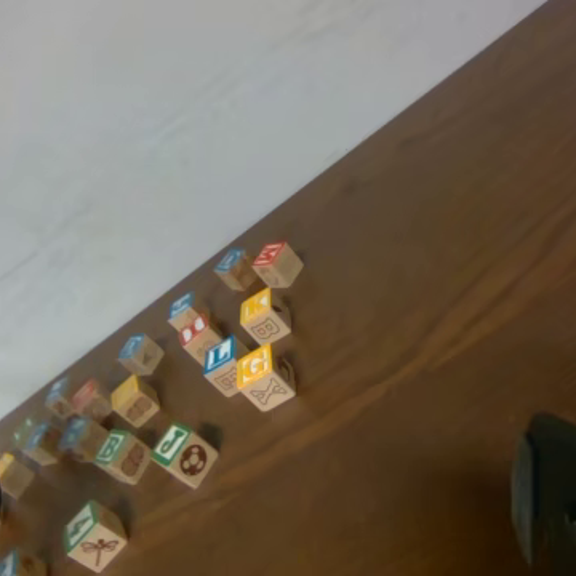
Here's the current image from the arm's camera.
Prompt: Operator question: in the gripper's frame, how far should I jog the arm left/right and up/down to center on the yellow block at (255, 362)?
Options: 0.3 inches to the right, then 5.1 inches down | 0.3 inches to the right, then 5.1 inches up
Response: 0.3 inches to the right, then 5.1 inches down

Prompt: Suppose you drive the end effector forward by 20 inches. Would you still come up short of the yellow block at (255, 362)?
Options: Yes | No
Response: No

